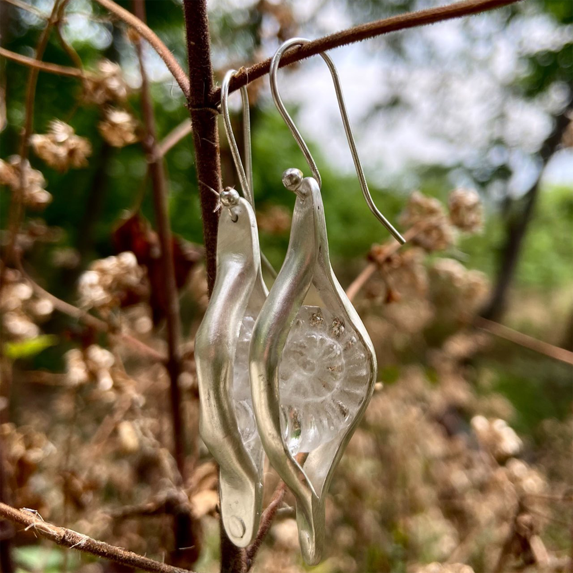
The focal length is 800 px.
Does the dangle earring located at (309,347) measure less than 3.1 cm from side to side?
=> yes
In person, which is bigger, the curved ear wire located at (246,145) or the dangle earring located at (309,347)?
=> Comparing the real dimensions of the curved ear wire located at (246,145) and the dangle earring located at (309,347), the bigger is the dangle earring.
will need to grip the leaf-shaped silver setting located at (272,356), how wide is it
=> To grasp the leaf-shaped silver setting located at (272,356), the gripper must open about 1.4 cm.
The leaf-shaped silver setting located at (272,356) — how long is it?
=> At full length, the leaf-shaped silver setting located at (272,356) measures close to 4.3 cm.
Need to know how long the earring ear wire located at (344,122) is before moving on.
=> Tip to tip, the earring ear wire located at (344,122) measures about 2.7 cm.
